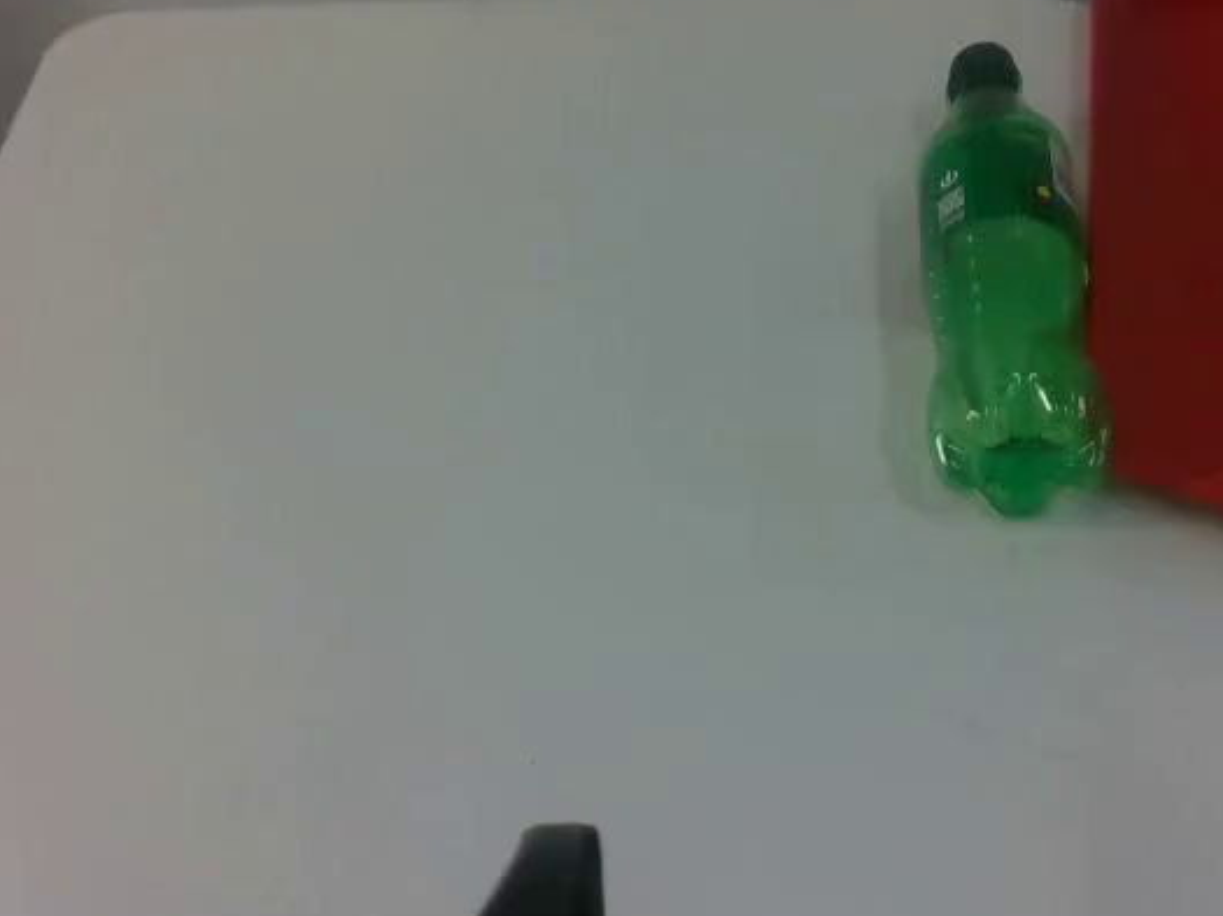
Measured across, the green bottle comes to 5.7 centimetres.
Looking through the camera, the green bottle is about 48.1 centimetres away.
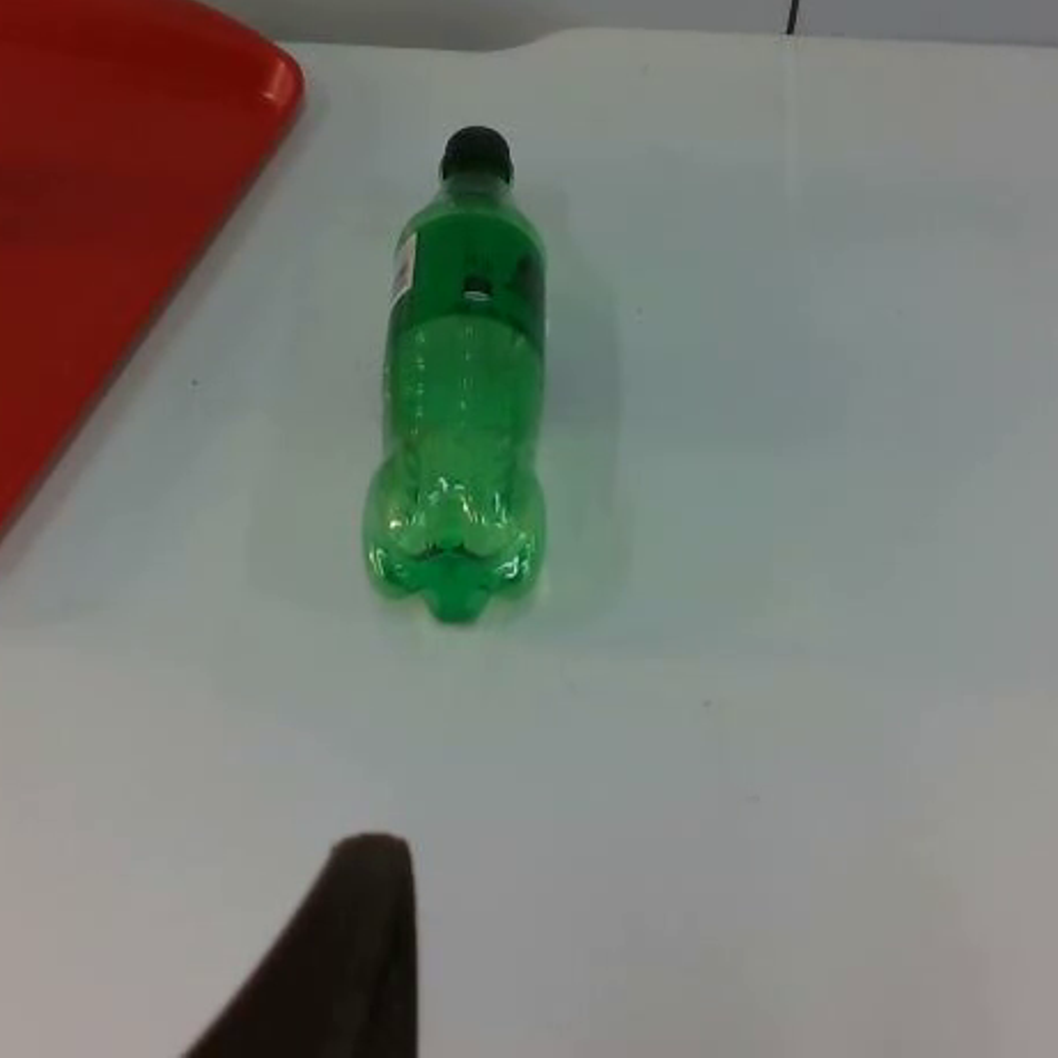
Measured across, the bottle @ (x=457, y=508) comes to 5.6 centimetres.
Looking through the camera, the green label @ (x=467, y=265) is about 51.5 centimetres away.
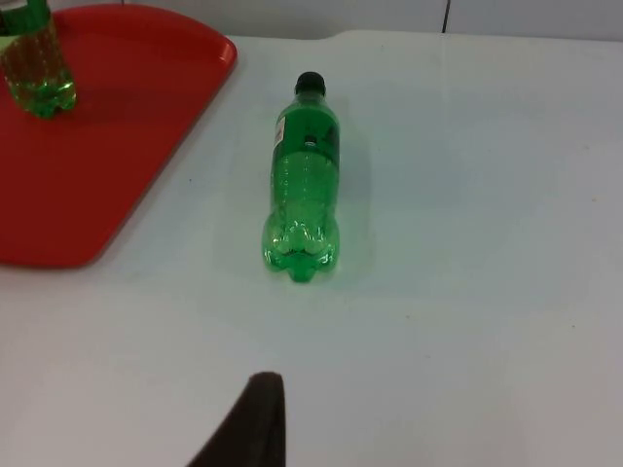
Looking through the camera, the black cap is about 59.5 centimetres away.
